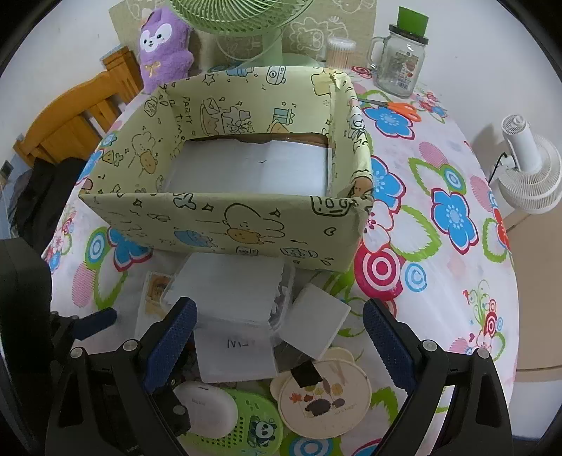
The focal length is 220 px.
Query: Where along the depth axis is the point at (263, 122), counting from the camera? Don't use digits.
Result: Eight inches
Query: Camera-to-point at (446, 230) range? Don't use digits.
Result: Seven inches
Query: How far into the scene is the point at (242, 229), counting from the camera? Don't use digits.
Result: Four inches
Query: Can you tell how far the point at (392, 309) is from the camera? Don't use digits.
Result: Six inches
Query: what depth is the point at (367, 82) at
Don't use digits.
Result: Twelve inches
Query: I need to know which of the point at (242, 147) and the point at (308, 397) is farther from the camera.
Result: The point at (242, 147)
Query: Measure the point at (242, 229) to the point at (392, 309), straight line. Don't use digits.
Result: Six inches
